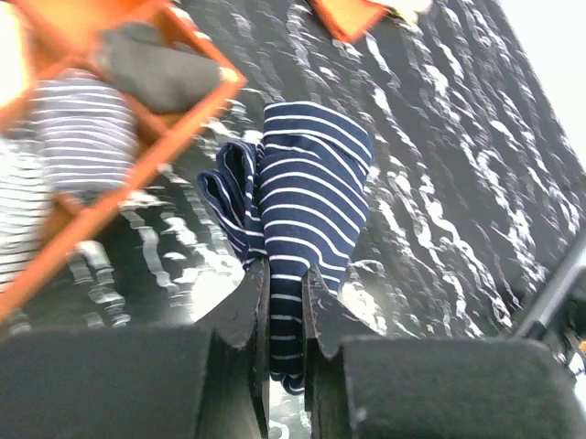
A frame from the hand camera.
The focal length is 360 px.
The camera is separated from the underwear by 5.5 inches.
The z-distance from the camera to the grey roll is 10.7 inches.
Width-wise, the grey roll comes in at 1.9 inches.
